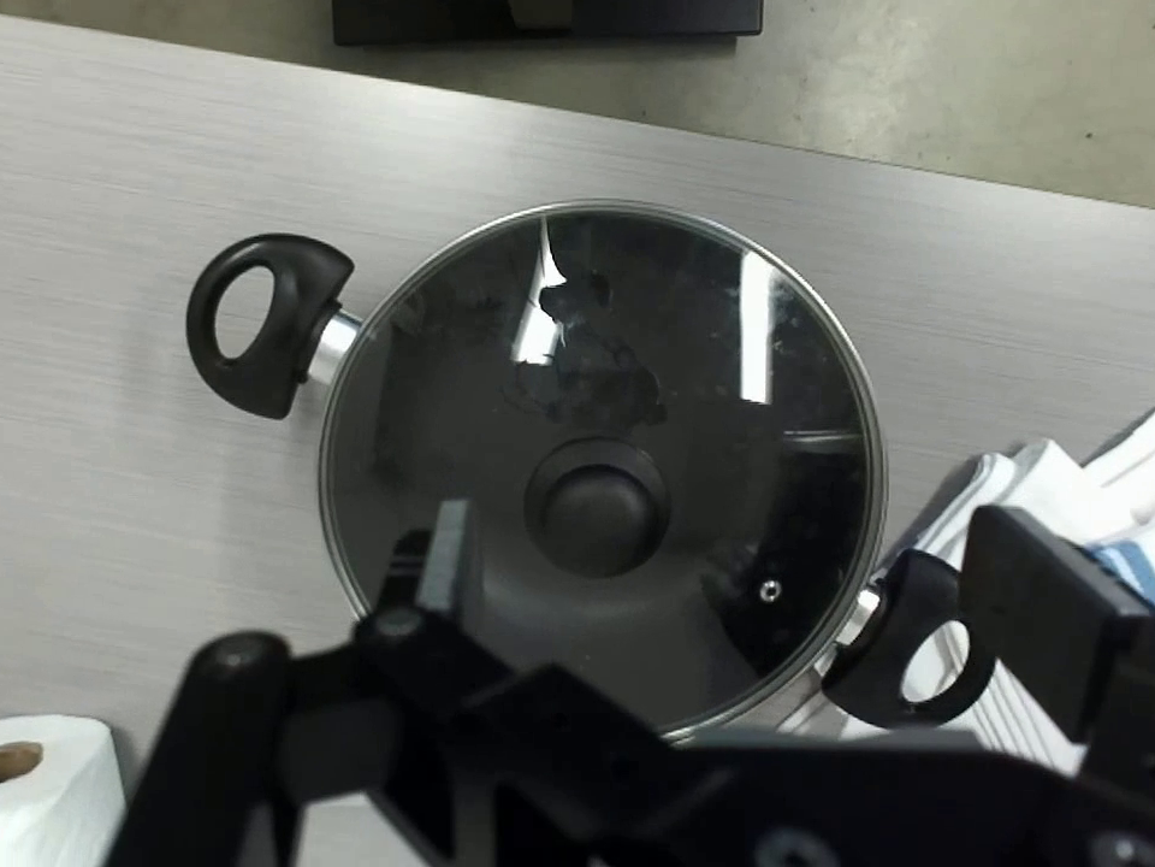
<question>Based on the image, is the pot handle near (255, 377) less than 33 mm across?
a. Yes
b. No</question>
<answer>b</answer>
<question>Horizontal direction for moving the pot handle to the lid? (left/right)
a. left
b. right</question>
<answer>b</answer>
